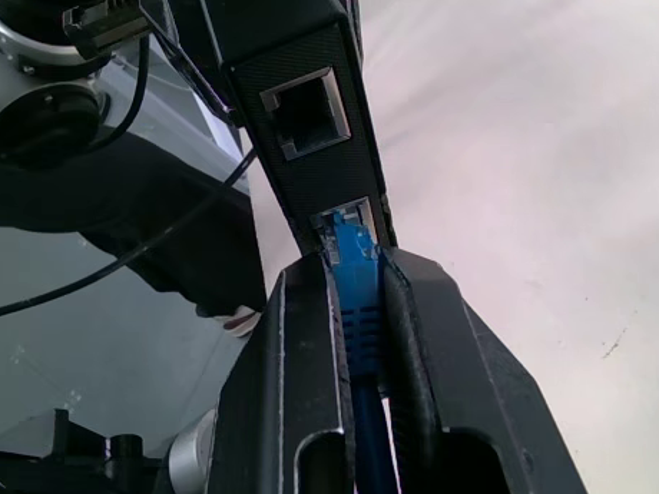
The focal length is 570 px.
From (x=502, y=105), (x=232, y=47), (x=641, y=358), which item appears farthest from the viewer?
(x=502, y=105)

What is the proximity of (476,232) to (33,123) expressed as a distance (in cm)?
21.8

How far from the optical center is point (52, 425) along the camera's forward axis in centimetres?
51.4

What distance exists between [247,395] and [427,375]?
0.02 m

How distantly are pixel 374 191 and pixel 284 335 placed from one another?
3.6cm

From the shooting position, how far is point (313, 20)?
0.09m

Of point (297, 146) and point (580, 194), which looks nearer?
point (297, 146)

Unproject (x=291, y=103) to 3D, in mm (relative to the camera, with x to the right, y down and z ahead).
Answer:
(-6, -23, 89)

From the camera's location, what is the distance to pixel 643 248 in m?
0.21

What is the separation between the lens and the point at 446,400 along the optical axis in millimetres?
62

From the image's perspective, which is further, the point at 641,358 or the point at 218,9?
the point at 641,358

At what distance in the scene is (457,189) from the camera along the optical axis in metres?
0.26

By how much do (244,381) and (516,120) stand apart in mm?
229

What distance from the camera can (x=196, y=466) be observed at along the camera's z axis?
15.53 inches

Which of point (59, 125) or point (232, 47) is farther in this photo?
point (59, 125)

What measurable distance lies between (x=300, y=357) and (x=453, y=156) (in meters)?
0.22

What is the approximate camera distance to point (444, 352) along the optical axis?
0.222 ft

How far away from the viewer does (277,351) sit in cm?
6.8

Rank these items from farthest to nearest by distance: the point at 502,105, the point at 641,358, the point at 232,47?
the point at 502,105 → the point at 641,358 → the point at 232,47

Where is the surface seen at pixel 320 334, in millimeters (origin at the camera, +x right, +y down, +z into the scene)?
(-1, 11, 71)

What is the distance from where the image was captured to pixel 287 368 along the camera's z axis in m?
0.07

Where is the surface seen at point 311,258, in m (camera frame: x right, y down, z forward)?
(-0.003, 0.002, 0.091)

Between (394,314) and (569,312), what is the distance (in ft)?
0.50
